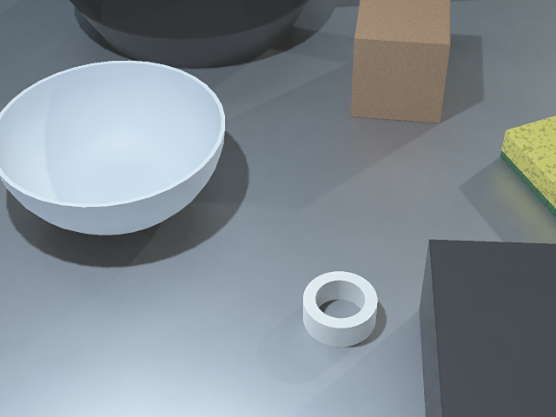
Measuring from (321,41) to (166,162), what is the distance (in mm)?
218

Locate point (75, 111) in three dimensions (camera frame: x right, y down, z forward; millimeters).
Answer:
(-157, -75, 694)

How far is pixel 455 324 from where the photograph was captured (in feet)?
1.61

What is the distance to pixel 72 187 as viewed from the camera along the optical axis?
0.67m

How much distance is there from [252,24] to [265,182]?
0.713 ft

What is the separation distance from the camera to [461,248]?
53.3 centimetres

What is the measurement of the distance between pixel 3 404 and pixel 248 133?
0.29 meters

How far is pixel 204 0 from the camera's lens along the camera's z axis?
2.849 feet

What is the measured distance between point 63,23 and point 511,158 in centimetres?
44.1

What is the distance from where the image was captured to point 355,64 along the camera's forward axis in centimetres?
70.1

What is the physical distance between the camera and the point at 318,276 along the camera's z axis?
0.58 m

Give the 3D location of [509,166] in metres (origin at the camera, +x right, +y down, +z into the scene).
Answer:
(0.180, -0.033, 0.686)

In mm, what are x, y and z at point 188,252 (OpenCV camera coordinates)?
(-63, 31, 629)

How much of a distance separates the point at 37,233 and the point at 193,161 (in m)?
0.12

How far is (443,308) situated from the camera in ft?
1.64

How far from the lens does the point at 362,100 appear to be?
2.375 feet

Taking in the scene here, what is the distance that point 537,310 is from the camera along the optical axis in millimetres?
497
